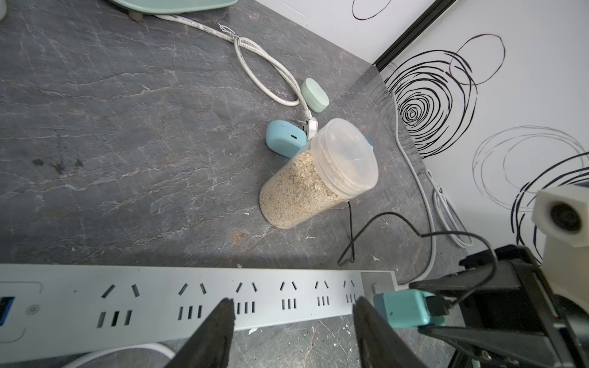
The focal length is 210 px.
To get the tool pointing straight at the teal charger at (285,136), which way do I go and by how much?
(A) left: 1.0 centimeters, down: 2.1 centimeters
(B) left: 1.0 centimeters, up: 2.1 centimeters
(B) left: 1.0 centimeters, up: 2.1 centimeters

fingertips to the grey power strip under 8 centimeters?
(A) No
(B) Yes
(A) No

Would the hand remain short of the teal charger at (285,136) following a 8 centimeters forward move along its axis?
(A) Yes
(B) No
(A) Yes

